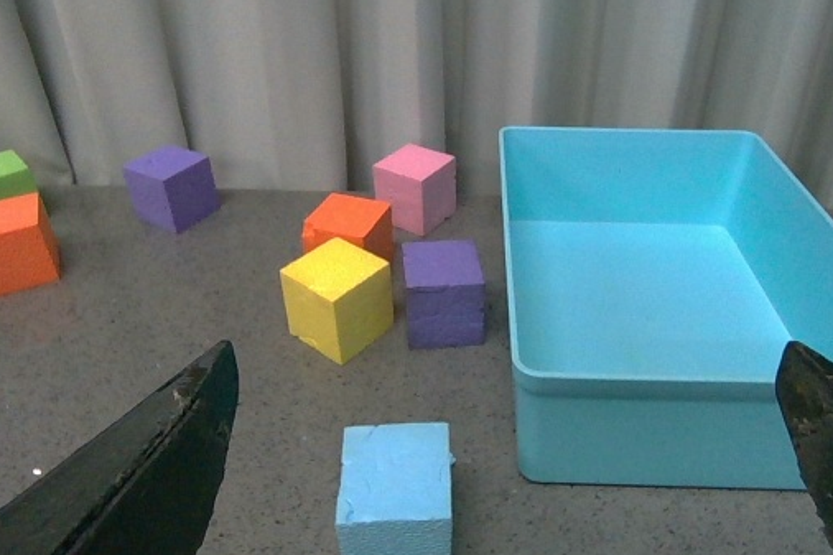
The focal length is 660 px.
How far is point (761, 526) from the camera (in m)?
0.369
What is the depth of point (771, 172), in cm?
55.9
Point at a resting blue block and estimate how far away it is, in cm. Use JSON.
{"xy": [394, 499], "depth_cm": 32.6}
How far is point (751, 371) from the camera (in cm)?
47.5
